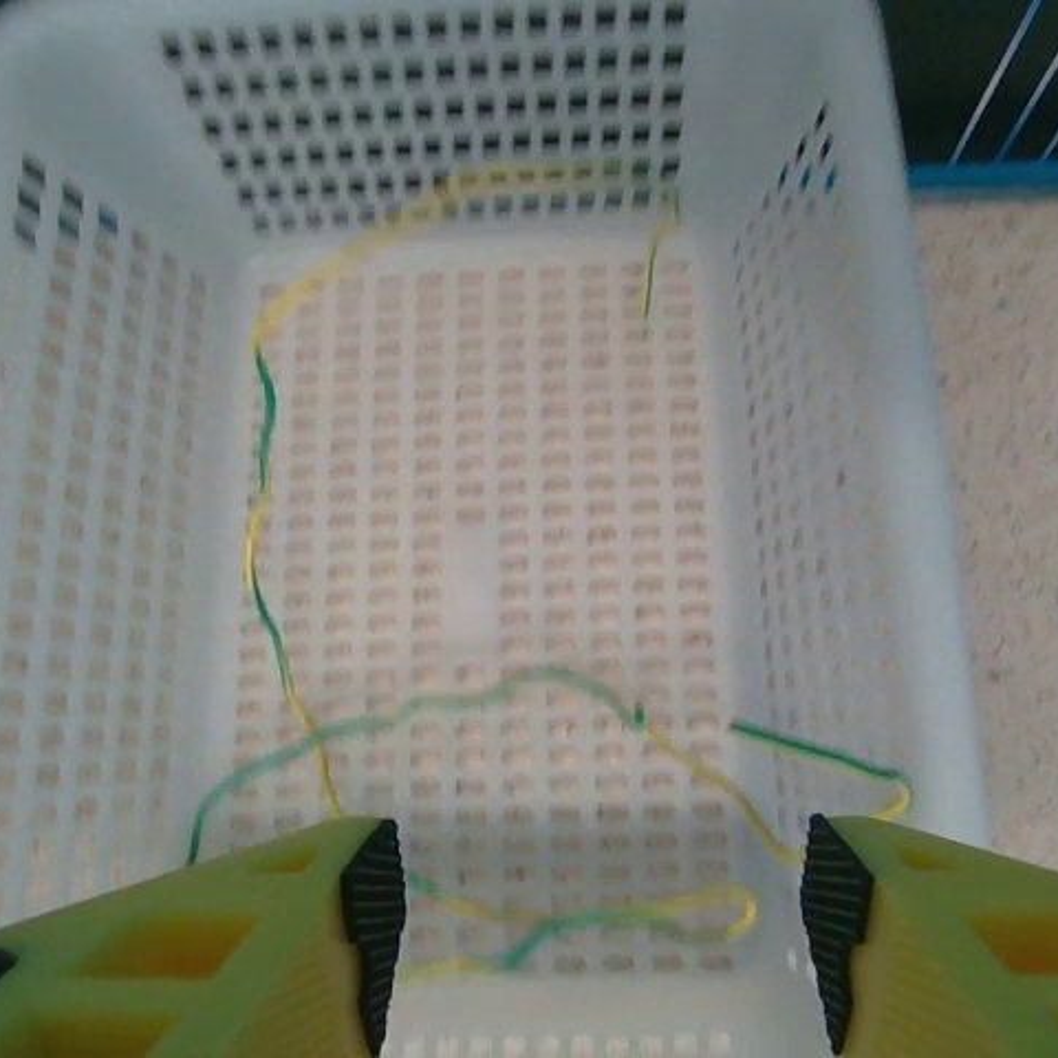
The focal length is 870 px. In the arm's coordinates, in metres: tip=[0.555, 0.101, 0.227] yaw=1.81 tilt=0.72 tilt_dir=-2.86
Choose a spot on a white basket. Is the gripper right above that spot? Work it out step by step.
White basket: at (686, 505)
Spot straight below the gripper: (624, 800)
Gap right in the image: about 0.025 m
Gap up in the image: about 0.101 m
Image right, in the arm's axes = (cos(yaw), sin(yaw)) = (cos(1.81), sin(1.81)) = (-0.237, 0.972)
Image up, in the arm's axes = (-sin(yaw), cos(yaw)) = (-0.972, -0.237)
Move = gap right * image right + gap up * image up = 0.025 * (-0.237, 0.972) + 0.101 * (-0.972, -0.237) = (-0.104, 0.000) m
New position = tip + move = (0.555, 0.101) + (-0.104, 0.000) = (0.451, 0.101) m
Length of the move = sqrt((-0.104)^2 + 0.000^2) = 0.104 m
Lined up (within 0.02 m)? 0.104 >= 0.02, so no
